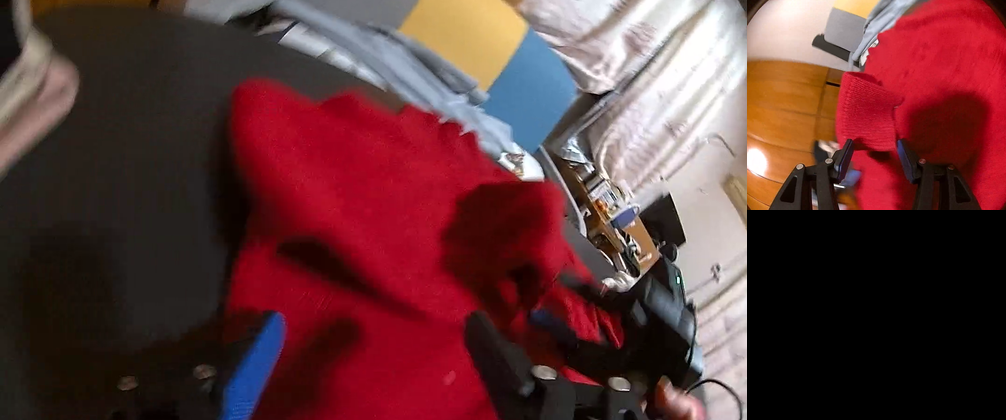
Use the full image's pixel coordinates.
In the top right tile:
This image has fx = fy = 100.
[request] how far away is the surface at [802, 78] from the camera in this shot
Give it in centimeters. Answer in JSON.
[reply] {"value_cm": 105.0}
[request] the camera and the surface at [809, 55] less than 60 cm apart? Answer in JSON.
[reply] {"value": false}
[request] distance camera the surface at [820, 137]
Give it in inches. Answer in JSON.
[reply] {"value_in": 35.9}
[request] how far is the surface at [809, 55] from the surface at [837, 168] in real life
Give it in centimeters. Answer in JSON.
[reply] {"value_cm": 153.7}
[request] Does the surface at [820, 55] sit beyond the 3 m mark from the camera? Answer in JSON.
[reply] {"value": false}
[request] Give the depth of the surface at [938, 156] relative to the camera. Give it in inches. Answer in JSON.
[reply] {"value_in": 3.6}
